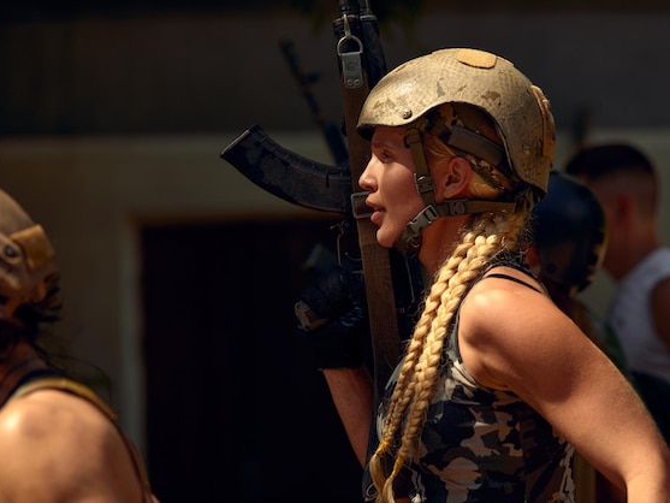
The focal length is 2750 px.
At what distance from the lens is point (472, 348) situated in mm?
4624

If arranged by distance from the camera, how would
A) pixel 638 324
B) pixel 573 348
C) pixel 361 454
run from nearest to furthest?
pixel 573 348, pixel 361 454, pixel 638 324

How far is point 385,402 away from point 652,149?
7.58 meters

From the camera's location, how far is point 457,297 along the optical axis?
4761mm

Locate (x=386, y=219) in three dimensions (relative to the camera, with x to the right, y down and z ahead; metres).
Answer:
(0.10, -0.06, 5.07)

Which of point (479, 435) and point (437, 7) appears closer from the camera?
point (479, 435)

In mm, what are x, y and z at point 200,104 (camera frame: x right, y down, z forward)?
(-578, -633, 11808)

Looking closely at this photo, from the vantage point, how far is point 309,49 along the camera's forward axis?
11.7 meters

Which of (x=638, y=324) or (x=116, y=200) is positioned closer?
(x=638, y=324)

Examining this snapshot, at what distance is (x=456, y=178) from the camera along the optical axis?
498 centimetres

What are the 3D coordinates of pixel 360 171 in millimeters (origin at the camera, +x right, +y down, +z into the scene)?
(53, -168, 5762)

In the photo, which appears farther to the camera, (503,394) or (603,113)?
(603,113)

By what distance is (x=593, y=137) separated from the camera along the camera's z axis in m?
12.3

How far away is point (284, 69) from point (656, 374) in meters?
3.76

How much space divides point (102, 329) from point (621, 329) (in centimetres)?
342

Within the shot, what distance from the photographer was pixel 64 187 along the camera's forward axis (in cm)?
1154

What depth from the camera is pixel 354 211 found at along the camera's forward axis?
5.71 m

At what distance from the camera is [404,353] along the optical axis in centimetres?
538

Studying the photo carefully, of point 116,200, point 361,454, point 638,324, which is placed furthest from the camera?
point 116,200

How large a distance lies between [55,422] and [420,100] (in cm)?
88

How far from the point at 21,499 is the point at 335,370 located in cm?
119

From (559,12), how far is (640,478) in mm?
8185

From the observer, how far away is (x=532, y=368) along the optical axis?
4.47 meters
